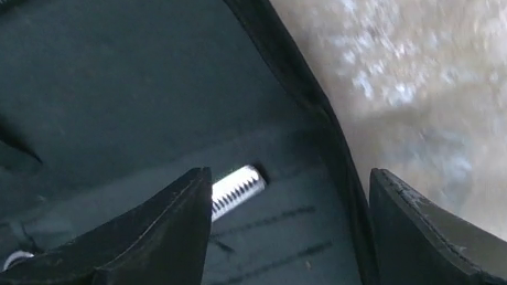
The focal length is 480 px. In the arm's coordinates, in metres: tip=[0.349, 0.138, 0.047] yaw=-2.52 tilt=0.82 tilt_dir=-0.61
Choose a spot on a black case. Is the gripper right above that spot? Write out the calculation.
Black case: at (38, 132)
Where the gripper would land: (317, 167)
Error right in the image: about -0.107 m
Error up in the image: about 0.012 m
Image right, in the arm's axes = (cos(yaw), sin(yaw)) = (cos(-2.52), sin(-2.52)) = (-0.813, -0.582)
Image up, in the arm's axes = (-sin(yaw), cos(yaw)) = (0.582, -0.813)
Move = error right * image right + error up * image up = -0.107 * (-0.813, -0.582) + 0.012 * (0.582, -0.813) = (0.094, 0.053) m
New position = tip + move = (0.349, 0.138) + (0.094, 0.053) = (0.443, 0.191) m
Length of the move = sqrt(0.094^2 + 0.053^2) = 0.108 m
Lined up (within 0.02 m)? 0.108 >= 0.02, so no
